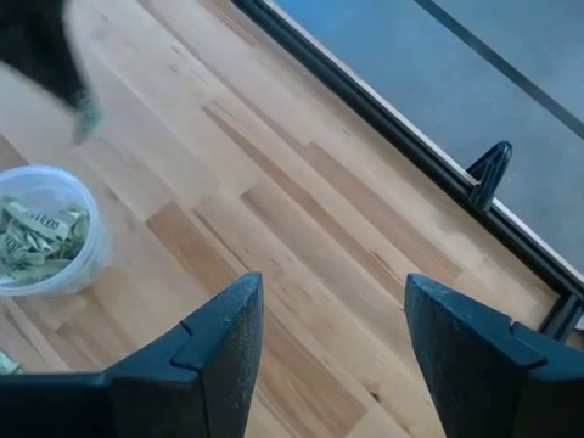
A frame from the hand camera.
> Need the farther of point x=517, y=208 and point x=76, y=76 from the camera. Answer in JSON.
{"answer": "point x=517, y=208"}
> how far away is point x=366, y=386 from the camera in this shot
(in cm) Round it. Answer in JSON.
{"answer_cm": 38}
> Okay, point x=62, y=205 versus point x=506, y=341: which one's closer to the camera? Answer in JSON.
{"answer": "point x=506, y=341"}
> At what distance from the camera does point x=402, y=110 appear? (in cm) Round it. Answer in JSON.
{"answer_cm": 157}
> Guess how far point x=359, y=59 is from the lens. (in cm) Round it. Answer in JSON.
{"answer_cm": 163}
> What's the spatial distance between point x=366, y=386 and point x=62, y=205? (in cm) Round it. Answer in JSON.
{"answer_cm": 33}
